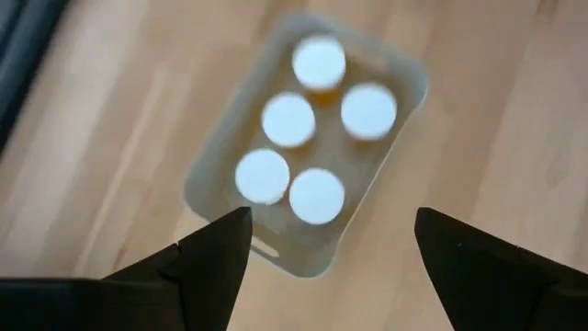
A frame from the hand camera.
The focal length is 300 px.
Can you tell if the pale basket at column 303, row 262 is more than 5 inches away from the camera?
yes
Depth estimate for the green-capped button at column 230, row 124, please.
not in frame
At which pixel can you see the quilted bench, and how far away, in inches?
no quilted bench visible
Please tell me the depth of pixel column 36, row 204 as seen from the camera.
12.9 inches
